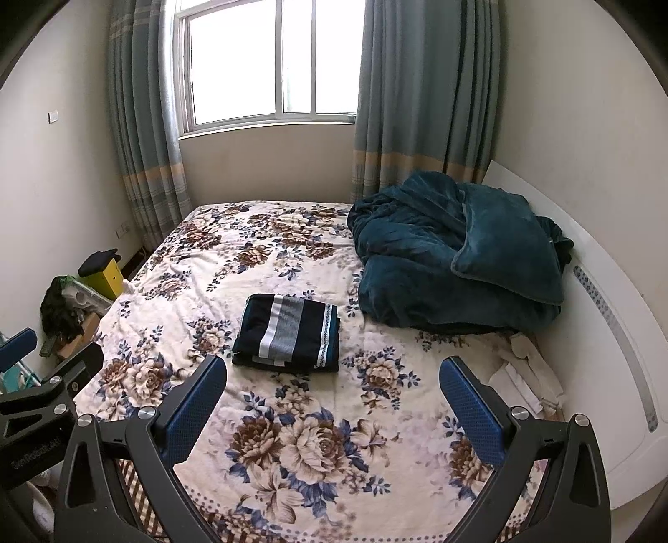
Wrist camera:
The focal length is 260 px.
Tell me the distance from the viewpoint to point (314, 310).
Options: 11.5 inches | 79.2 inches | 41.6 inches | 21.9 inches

41.6 inches

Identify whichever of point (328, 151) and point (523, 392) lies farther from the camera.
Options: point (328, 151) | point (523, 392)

point (328, 151)

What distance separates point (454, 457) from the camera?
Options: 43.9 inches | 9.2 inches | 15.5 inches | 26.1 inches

26.1 inches

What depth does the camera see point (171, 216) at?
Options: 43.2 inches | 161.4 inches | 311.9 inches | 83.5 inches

83.5 inches

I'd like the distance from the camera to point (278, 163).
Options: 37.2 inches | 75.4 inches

75.4 inches

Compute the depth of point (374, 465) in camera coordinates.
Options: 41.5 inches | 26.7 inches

26.7 inches

